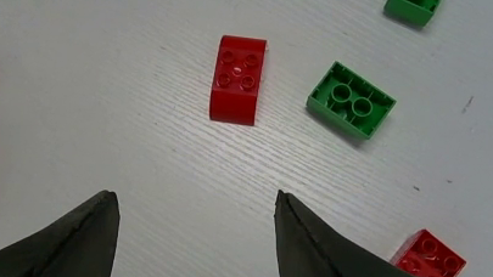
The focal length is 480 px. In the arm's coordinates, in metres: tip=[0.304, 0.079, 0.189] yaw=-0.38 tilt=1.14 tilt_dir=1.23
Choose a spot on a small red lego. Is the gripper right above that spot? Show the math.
Small red lego: at (241, 54)
Where the gripper would land: (226, 241)
Error right in the image ~ 0.010 m
Error up in the image ~ 0.125 m
Image right, in the arm's axes = (cos(yaw), sin(yaw)) = (cos(-0.38), sin(-0.38)) = (0.929, -0.371)
Image up, in the arm's axes = (-sin(yaw), cos(yaw)) = (0.371, 0.929)
Move = error right * image right + error up * image up = 0.010 * (0.929, -0.371) + 0.125 * (0.371, 0.929) = (0.056, 0.112) m
New position = tip + move = (0.304, 0.079) + (0.056, 0.112) = (0.360, 0.191) m
Length of the move = sqrt(0.056**2 + 0.112**2) = 0.125 m
Lined up (within 0.02 m)? 0.125 >= 0.02, so no
